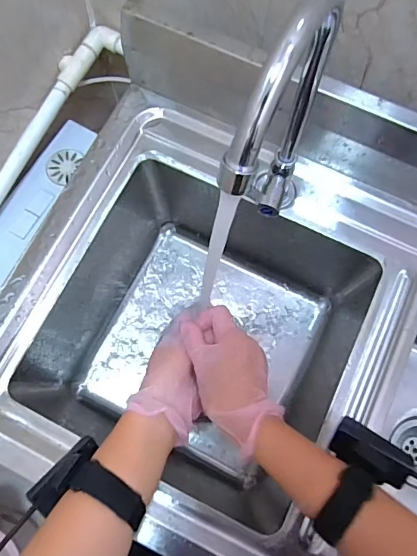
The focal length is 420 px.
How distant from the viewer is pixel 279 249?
0.684 m

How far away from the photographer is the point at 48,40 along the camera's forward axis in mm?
649

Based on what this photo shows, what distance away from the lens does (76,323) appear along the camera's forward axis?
63.2 centimetres

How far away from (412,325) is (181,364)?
0.284 meters

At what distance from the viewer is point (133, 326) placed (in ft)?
2.504

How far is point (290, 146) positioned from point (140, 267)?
0.413 metres

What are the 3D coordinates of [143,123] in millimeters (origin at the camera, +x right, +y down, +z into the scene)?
(-87, -209, 574)

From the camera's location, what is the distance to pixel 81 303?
2.045 ft

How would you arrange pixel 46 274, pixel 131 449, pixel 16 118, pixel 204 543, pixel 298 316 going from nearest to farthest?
pixel 131 449 < pixel 204 543 < pixel 46 274 < pixel 16 118 < pixel 298 316

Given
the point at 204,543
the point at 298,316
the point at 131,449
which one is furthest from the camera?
the point at 298,316

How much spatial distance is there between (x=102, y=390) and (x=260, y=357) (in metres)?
0.403

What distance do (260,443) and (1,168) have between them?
573 millimetres

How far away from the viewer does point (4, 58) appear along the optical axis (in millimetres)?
592

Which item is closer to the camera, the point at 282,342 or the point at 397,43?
the point at 397,43

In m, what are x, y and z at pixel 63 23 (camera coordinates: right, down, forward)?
(-0.226, -0.395, 0.662)

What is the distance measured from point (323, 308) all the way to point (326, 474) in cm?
43.6

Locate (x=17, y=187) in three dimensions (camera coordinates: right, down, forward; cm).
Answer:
(-31.7, -14.9, 70.5)

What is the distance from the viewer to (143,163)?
581mm

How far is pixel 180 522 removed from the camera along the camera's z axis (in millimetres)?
454

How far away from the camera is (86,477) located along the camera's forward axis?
35.1 centimetres

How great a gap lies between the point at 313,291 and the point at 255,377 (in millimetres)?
390

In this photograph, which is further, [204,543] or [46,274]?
[46,274]

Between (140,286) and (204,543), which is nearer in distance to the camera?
(204,543)
